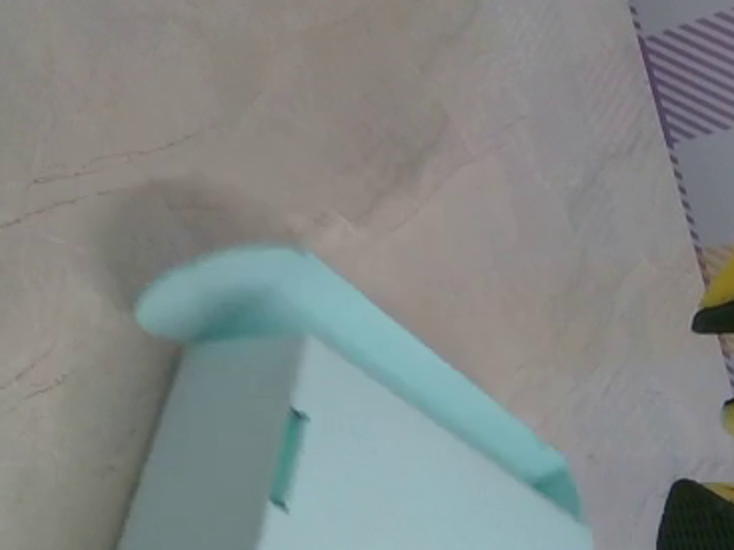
the spot at (663, 222) camera depth - 54.5 cm.
measured depth of the spot at (523, 252) - 36.8 cm.
depth order the spot at (369, 170) vs the spot at (559, 379) - farther - The spot at (559, 379).
the spot at (395, 355) z distance from camera - 22.3 cm.
the spot at (375, 70) range from camera - 29.4 cm.
